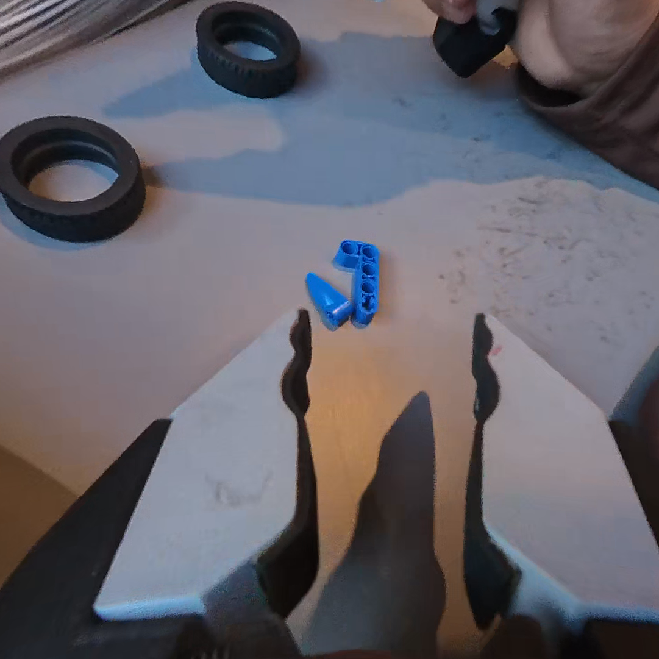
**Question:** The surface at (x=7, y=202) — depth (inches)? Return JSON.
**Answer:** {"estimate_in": 6.9}

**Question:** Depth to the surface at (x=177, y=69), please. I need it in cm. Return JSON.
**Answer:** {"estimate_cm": 22.7}

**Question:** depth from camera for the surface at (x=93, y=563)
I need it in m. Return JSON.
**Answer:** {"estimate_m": 0.070}

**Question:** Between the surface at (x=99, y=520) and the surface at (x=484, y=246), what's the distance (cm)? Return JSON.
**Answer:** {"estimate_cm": 18.3}

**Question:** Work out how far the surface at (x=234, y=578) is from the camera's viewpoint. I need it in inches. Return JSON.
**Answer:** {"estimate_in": 2.6}

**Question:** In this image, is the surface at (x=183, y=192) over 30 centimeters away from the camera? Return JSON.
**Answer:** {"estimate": false}

